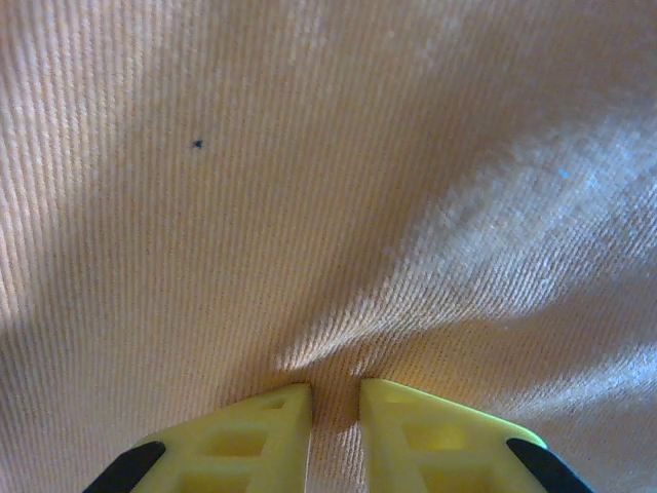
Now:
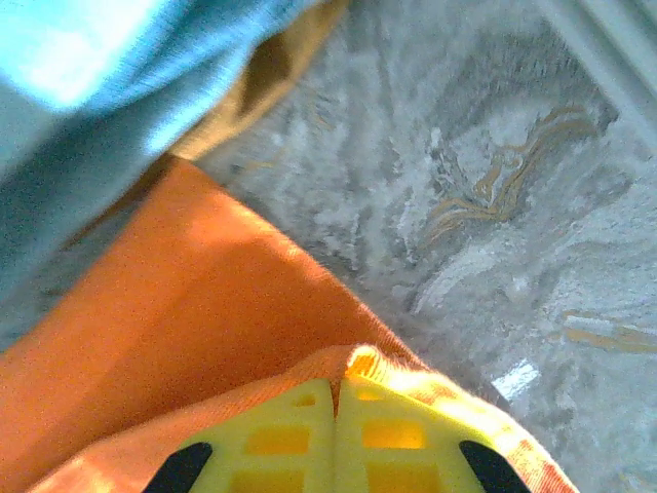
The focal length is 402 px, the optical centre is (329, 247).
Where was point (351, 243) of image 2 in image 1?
out of view
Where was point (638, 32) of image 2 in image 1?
out of view
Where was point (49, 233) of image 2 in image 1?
out of view
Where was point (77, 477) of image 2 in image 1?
out of view
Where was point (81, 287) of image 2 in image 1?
out of view
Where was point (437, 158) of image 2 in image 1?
out of view
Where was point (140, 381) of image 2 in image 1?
out of view
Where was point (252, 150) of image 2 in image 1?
out of view
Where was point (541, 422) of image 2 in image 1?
out of view
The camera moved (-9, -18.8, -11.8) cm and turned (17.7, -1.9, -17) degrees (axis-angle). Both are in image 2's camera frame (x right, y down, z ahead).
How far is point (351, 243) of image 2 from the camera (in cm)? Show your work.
Same point in image 1: out of view, so can't triangulate
Depth ≈ 16.6 cm
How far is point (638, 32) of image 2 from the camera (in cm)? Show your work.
Same point in image 1: out of view, so can't triangulate
Depth ≈ 15.1 cm
